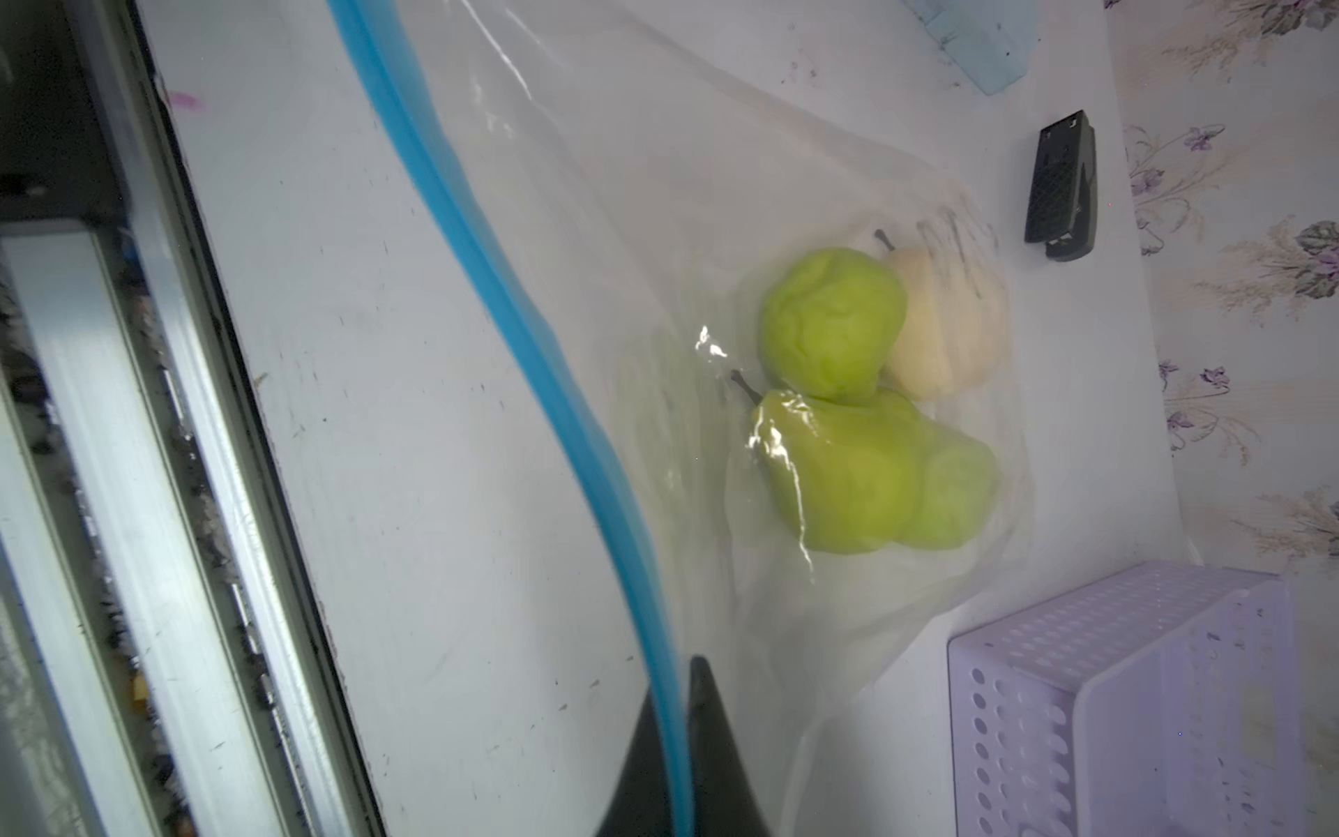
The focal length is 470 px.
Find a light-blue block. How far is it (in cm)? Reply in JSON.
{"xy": [983, 33], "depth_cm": 34.0}
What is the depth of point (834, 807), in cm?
27.9
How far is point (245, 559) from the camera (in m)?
0.17
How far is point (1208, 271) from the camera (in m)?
0.48
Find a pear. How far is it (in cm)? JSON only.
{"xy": [834, 309], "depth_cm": 22.4}
